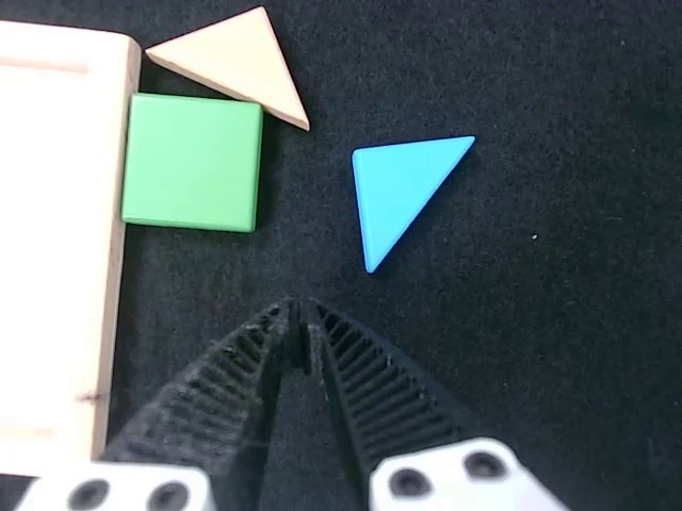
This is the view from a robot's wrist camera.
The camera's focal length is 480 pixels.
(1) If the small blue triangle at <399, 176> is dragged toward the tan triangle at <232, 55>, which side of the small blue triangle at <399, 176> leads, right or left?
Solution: Left
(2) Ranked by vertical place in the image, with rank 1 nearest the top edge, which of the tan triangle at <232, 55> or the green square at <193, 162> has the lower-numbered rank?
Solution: The tan triangle
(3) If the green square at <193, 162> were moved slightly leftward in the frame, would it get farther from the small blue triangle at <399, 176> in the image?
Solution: Yes
